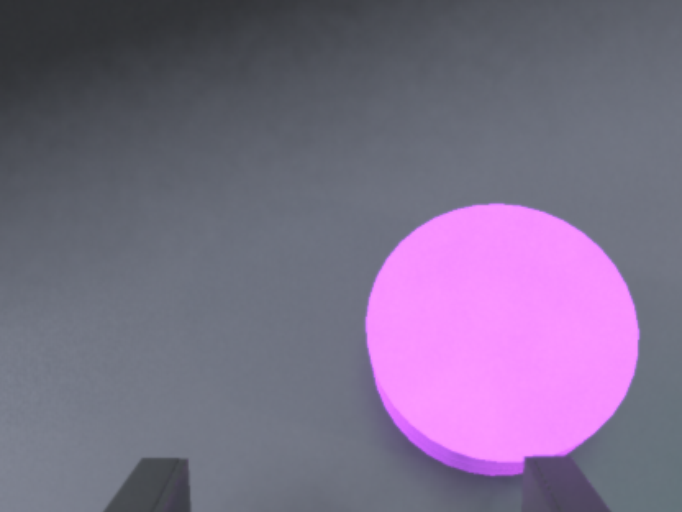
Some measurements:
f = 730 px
Okay, the spot at pixel (648, 443) versus the spot at pixel (274, 230): which one's closer to the camera?
The spot at pixel (648, 443).
Work out whether the cylinder at (500, 337) or the spot at pixel (90, 132) is the more distant one.
The spot at pixel (90, 132).
how far away is the spot at pixel (469, 233) from the camera in this shot
Around 7.3 inches.
What's the depth to the spot at pixel (209, 443)?
Around 7.7 inches.
What depth does the camera see the spot at pixel (469, 176) at?
Around 8.6 inches.
If I'm looking through this camera, how far away is the spot at pixel (382, 376)?
Around 6.8 inches.
Give the 3D distance separating the cylinder at (500, 337) and the spot at pixel (648, 443).
Around 2.0 inches.
